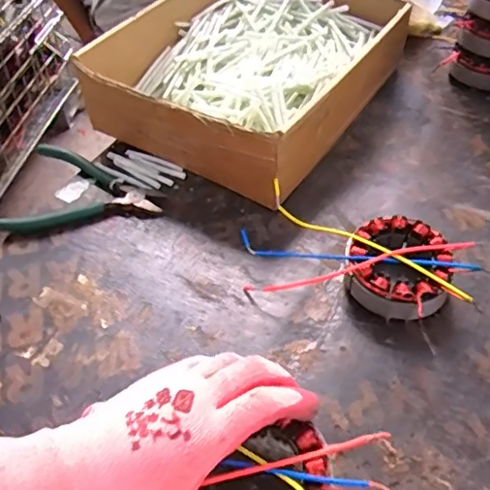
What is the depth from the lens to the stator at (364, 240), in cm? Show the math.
Edge pixels: (244, 288), (474, 300)
Real size across the view ≈ 19.3 cm
Size in the image = sqrt((474 - 244)^2 + (300 - 288)^2) = 230 px
Focal length ≈ 570 px
Distance = focal length * real size / size in the image = 570 * 19.3 / 230 = 47.8 cm
